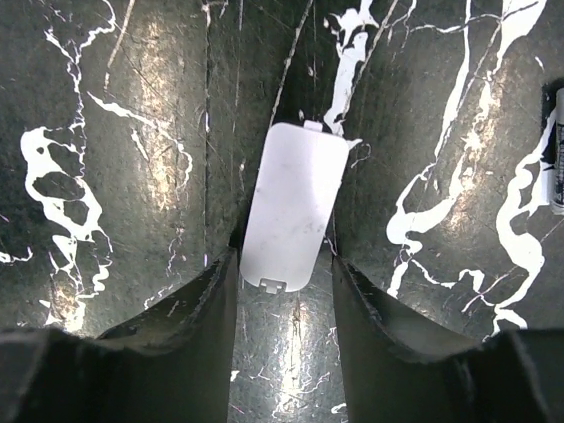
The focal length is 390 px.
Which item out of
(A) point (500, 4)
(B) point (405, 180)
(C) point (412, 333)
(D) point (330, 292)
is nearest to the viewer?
(C) point (412, 333)

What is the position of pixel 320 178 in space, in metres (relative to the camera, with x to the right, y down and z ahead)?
(0.013, -0.011, 0.132)

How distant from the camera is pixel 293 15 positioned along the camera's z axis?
0.371ft

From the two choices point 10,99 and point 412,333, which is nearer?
point 412,333

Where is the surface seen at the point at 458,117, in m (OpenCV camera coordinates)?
(0.057, -0.030, 0.124)

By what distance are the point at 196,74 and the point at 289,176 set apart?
0.141 feet

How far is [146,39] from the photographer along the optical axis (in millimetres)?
118

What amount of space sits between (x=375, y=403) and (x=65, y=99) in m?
0.125

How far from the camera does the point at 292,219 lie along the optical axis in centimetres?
13.9

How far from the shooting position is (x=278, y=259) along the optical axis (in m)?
0.147

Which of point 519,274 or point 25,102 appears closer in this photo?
point 25,102

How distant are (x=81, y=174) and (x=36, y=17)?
0.049m

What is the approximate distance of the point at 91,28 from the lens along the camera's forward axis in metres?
0.117

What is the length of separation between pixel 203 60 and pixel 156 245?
0.071 meters

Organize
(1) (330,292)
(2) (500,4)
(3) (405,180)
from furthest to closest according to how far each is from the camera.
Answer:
1. (1) (330,292)
2. (3) (405,180)
3. (2) (500,4)

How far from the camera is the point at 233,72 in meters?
0.121

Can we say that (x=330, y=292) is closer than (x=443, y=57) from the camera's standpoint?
No

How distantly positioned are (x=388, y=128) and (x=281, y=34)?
4.4cm

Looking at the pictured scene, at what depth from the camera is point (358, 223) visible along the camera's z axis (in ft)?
0.472

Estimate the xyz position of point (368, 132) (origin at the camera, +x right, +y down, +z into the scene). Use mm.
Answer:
(28, -26, 128)

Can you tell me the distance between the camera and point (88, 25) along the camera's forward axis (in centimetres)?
11.7

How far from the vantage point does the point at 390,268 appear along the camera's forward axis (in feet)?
0.500

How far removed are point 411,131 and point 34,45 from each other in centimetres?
11.9
